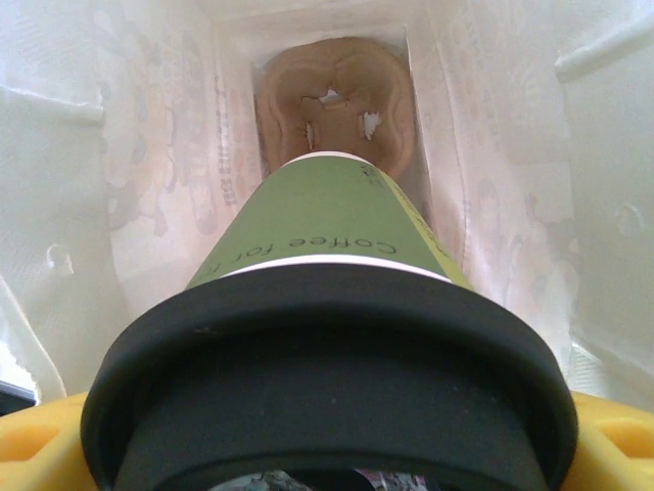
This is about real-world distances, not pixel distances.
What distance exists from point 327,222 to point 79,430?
5.8cm

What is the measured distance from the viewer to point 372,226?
7.9cm

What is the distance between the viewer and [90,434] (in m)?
0.064

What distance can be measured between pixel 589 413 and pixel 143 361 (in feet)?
0.252

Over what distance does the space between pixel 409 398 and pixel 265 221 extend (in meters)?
0.048

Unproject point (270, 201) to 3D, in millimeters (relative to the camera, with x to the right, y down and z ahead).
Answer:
(-14, -12, 99)

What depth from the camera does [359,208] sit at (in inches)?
3.47

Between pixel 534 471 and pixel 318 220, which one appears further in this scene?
pixel 318 220

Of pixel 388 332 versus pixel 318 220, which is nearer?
pixel 388 332

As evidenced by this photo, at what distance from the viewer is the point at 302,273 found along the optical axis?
0.057 meters

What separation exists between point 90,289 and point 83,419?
0.060 meters

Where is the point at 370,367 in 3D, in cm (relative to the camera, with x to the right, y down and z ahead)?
(0.6, 1.6, 5.3)

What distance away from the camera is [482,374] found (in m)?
0.058

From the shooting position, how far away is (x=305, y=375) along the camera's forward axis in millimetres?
52

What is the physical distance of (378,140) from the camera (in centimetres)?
28.6

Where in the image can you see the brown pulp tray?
(332, 92)

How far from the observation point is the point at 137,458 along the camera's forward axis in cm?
5.6
